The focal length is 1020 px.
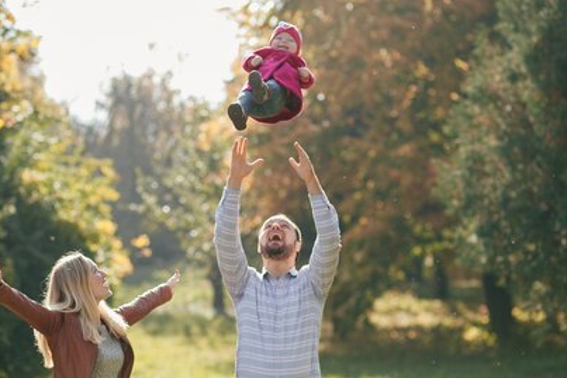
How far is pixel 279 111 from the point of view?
6.48 m

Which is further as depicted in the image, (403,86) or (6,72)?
(403,86)

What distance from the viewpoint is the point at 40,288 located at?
19.4 m

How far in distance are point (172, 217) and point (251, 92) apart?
39715 mm

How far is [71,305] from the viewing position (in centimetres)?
616

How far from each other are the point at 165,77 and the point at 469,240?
2197 inches

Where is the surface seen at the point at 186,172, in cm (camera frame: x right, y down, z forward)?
(-420, -73, 4389)

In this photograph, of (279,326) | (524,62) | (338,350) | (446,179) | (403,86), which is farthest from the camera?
(338,350)

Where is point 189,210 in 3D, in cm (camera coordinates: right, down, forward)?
(-438, 98, 4721)

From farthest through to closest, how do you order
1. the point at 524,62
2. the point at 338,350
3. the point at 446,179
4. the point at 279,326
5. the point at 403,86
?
1. the point at 338,350
2. the point at 403,86
3. the point at 446,179
4. the point at 524,62
5. the point at 279,326

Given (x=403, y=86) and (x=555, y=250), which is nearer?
(x=555, y=250)

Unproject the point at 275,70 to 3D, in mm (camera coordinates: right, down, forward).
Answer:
(-55, -763, 6556)

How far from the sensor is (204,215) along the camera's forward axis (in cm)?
3799

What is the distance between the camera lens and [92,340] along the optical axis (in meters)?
6.05

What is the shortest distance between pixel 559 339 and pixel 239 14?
10598 mm

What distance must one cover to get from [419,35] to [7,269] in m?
10.2

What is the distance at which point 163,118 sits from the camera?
241 ft

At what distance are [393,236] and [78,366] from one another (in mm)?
18712

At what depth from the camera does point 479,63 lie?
20115mm

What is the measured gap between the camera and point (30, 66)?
57.8 m

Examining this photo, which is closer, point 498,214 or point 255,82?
point 255,82

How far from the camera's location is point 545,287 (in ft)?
48.9

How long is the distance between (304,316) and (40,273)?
14.6 meters
